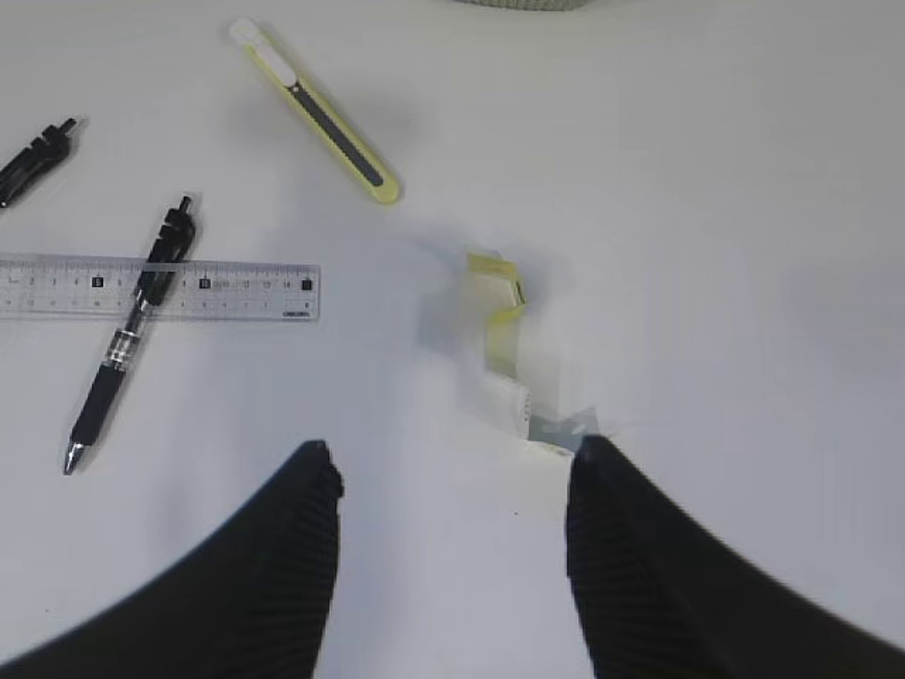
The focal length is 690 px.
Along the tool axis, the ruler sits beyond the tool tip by 22.2 centimeters.
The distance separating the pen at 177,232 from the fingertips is 28.1 centimeters.
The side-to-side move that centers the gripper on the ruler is 19.4 centimeters to the left.
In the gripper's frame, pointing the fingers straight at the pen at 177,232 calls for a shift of 13.4 centimeters to the left and 3.6 centimeters down.
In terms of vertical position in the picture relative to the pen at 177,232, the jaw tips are further down.
